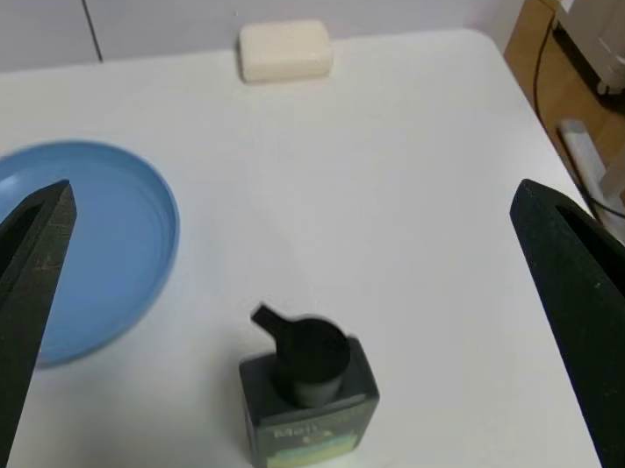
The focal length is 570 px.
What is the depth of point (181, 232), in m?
0.453
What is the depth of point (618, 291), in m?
0.085
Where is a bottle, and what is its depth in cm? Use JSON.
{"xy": [310, 388], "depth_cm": 23.8}
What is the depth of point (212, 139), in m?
0.512
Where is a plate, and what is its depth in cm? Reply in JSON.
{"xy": [126, 226], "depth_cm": 45.1}
